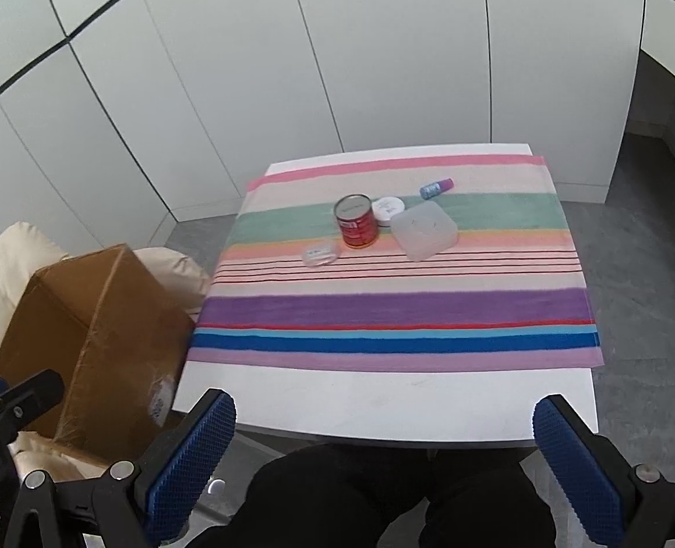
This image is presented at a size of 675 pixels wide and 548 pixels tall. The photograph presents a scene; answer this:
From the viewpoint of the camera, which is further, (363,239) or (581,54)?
(581,54)

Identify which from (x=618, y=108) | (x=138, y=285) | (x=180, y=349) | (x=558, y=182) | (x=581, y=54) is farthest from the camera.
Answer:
(x=558, y=182)

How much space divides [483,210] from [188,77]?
39.43 inches

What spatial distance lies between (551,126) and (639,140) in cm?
85.3

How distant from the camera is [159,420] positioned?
1.382 feet

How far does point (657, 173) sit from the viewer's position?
100.3cm

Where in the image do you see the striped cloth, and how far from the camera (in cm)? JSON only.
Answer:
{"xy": [391, 306], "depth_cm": 45.2}

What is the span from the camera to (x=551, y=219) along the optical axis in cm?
46.6

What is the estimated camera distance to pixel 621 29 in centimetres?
53.2

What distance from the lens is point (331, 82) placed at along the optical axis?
92.1 cm

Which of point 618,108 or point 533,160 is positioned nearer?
point 533,160

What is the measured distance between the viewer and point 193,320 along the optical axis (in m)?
0.551

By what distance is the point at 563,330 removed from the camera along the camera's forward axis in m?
0.363

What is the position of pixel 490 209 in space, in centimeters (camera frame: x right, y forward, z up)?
(23.1, 51.1, 10.2)

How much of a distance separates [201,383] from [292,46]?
86.8cm

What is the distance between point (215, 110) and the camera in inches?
41.81

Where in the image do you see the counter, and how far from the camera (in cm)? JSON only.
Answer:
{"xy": [380, 408], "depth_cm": 37.7}

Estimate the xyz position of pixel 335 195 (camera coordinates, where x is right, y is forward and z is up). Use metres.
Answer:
(-0.006, 0.624, 0.138)

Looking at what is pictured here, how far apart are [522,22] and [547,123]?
321 mm
